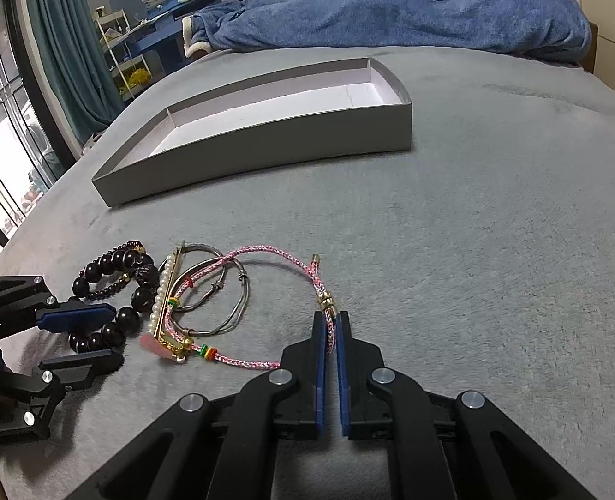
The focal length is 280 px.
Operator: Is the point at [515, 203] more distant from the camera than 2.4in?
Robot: yes
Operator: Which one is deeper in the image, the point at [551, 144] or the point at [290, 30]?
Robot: the point at [290, 30]
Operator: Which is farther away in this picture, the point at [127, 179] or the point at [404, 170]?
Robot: the point at [127, 179]
